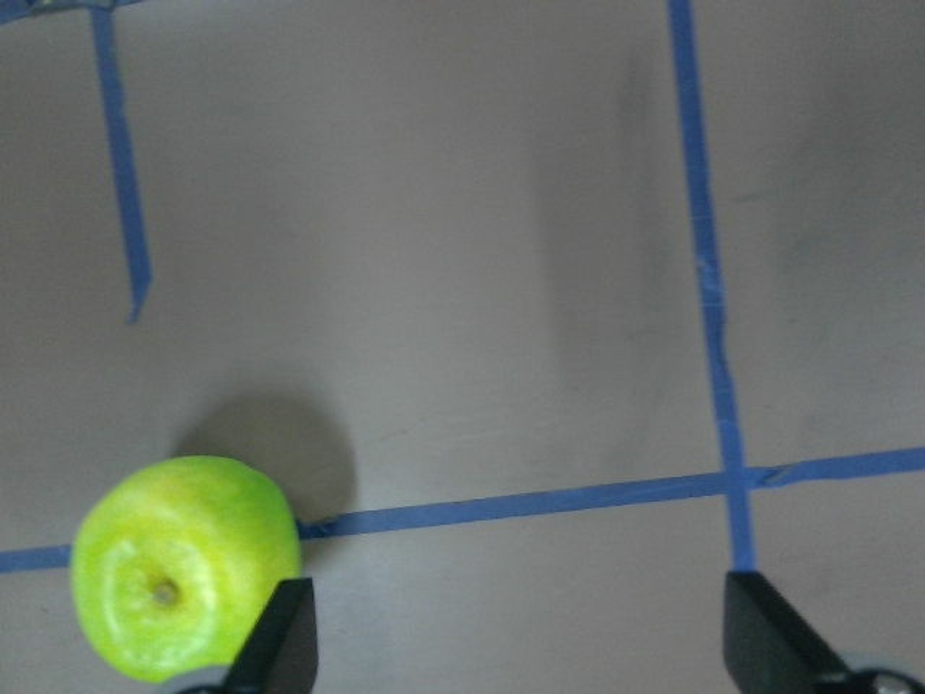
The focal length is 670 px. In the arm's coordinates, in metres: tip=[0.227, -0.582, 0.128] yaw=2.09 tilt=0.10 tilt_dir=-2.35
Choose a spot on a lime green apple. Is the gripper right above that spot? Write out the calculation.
Lime green apple: pixel (181, 555)
Where the gripper would land: (504, 478)
Gap right in the picture ≈ -0.119 m
Gap up in the picture ≈ -0.015 m
Picture right, in the arm's axes = (cos(yaw), sin(yaw)) = (cos(2.09), sin(2.09)) = (-0.496, 0.868)
Picture up, in the arm's axes = (-sin(yaw), cos(yaw)) = (-0.868, -0.496)
Move = gap right * picture right + gap up * picture up = -0.119 * (-0.496, 0.868) + (-0.015) * (-0.868, -0.496) = (0.072, -0.096) m
Target = tip + move = (0.227, -0.582) + (0.072, -0.096) = (0.299, -0.678) m
Distance to move = sqrt(0.072^2 + (-0.096)^2) = 0.120 m
Lined up (within 0.02 m)? 0.120 >= 0.02, so no
